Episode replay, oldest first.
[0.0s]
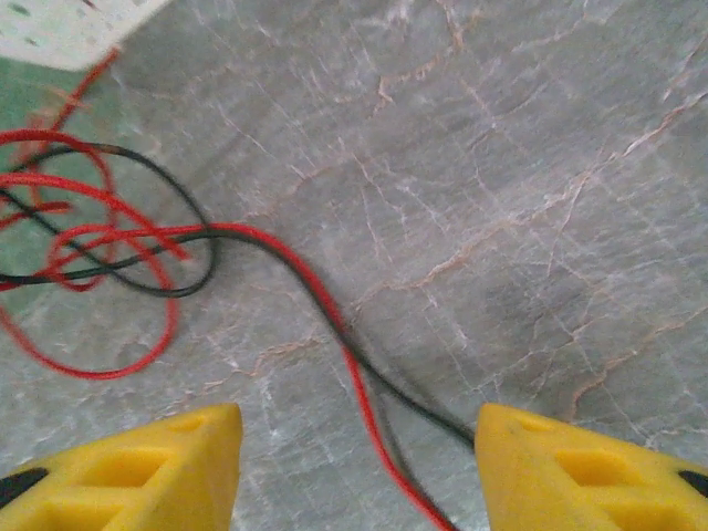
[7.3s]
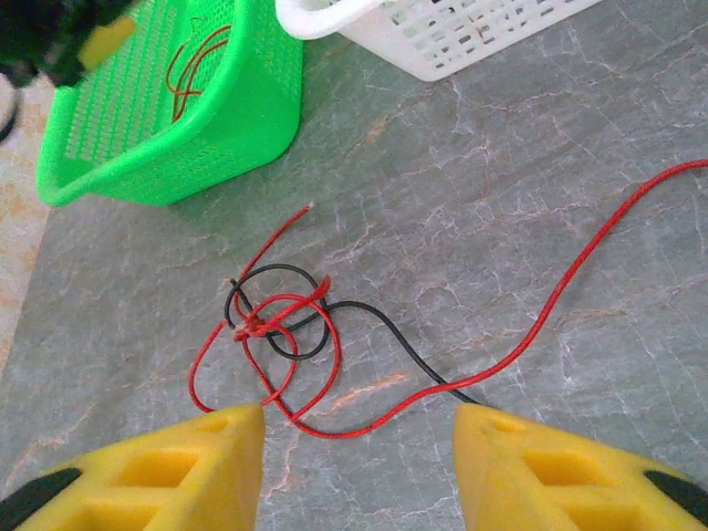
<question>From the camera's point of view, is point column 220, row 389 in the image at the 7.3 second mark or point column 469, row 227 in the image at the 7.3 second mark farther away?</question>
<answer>point column 220, row 389 in the image at the 7.3 second mark</answer>
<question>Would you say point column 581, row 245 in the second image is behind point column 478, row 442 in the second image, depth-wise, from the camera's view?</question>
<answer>yes</answer>
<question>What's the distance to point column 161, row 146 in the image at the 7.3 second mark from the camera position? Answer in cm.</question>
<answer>27.1</answer>
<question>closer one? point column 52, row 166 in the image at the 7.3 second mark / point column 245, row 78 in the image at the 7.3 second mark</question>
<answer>point column 245, row 78 in the image at the 7.3 second mark</answer>
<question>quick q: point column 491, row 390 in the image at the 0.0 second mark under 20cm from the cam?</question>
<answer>yes</answer>
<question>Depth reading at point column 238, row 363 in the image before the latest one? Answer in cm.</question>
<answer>17.0</answer>
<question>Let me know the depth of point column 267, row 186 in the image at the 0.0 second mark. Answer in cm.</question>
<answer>17.2</answer>
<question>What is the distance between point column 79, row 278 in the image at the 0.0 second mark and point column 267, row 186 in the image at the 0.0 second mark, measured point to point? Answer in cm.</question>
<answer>10.8</answer>
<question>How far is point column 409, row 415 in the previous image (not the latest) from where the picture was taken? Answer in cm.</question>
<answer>14.4</answer>
